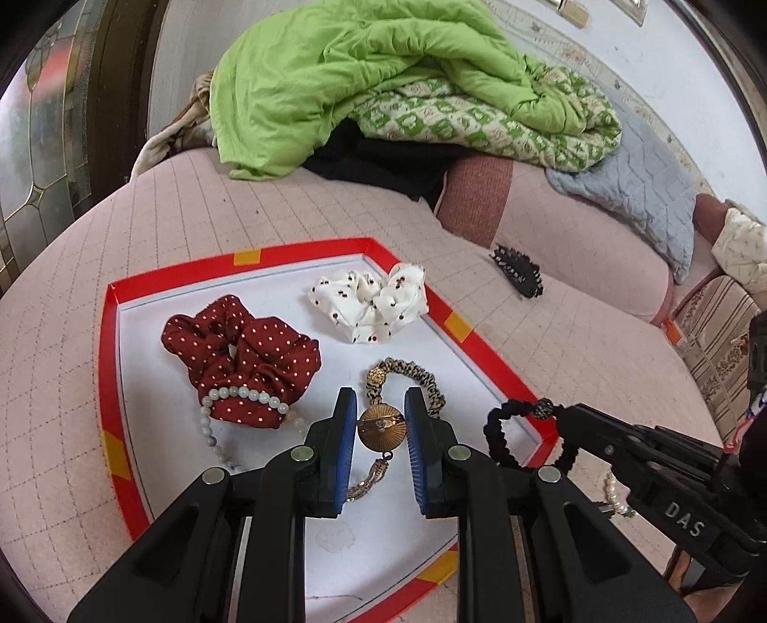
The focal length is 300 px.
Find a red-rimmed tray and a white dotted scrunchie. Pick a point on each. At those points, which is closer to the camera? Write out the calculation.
Red-rimmed tray: at (139, 299), depth: about 17.8 cm
White dotted scrunchie: at (366, 305), depth: about 20.7 cm
Compare the depths: 17.8 < 20.7
Closer to the camera: red-rimmed tray
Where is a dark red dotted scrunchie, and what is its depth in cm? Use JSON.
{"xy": [275, 360], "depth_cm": 16.4}
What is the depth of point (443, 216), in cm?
52.4
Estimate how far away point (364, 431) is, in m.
0.122
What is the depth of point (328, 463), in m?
0.076
